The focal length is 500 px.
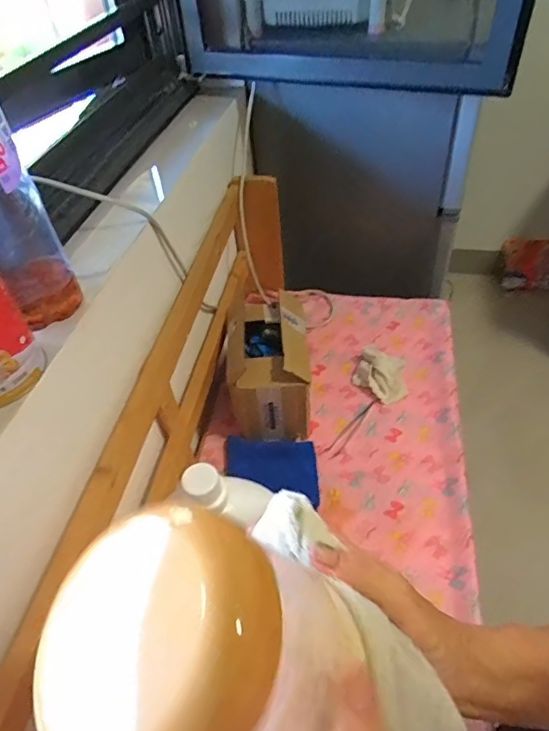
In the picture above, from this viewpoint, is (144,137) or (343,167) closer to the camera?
(144,137)

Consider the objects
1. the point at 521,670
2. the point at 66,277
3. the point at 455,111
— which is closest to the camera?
the point at 521,670

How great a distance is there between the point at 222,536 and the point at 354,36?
1004 millimetres

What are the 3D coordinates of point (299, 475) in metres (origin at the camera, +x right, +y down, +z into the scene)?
(0.043, 0.190, 0.854)

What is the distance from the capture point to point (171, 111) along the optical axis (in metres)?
1.077

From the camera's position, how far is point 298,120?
1.111 metres

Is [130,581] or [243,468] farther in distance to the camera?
[243,468]

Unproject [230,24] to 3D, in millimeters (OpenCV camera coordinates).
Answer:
(-89, -688, 1004)

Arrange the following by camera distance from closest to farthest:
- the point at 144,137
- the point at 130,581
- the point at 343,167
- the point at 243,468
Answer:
the point at 130,581 < the point at 243,468 < the point at 144,137 < the point at 343,167

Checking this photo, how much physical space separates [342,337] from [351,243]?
40.1 cm

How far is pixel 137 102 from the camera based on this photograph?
105.2 centimetres

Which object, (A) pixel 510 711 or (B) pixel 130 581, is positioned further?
(A) pixel 510 711

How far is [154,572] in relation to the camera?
0.203m

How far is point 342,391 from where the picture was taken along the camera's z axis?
1.019 meters

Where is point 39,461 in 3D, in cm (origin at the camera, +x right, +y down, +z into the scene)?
(-25.2, 10.3, 53.2)

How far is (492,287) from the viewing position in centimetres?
200.6

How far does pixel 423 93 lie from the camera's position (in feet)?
2.949

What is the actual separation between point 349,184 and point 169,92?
0.470 meters

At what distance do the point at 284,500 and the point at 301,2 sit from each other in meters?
1.051

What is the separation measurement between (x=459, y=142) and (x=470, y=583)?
2.756 ft

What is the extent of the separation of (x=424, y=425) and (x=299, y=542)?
0.726 meters

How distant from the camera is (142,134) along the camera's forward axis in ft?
3.562

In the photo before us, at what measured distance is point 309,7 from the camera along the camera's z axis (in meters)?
0.976
